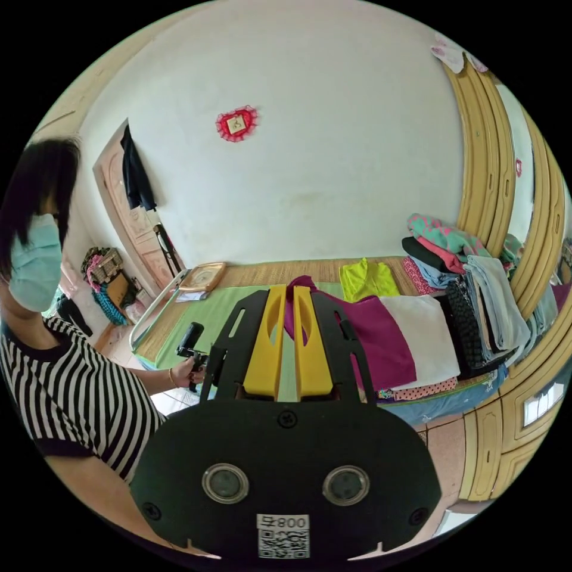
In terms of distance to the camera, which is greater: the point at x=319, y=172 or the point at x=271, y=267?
The point at x=271, y=267
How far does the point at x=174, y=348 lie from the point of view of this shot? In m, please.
1.12 m
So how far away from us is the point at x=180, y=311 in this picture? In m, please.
1.44 m
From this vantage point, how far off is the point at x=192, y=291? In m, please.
1.55 m
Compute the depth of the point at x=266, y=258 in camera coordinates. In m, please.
1.72 m
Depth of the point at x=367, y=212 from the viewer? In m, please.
1.21 m
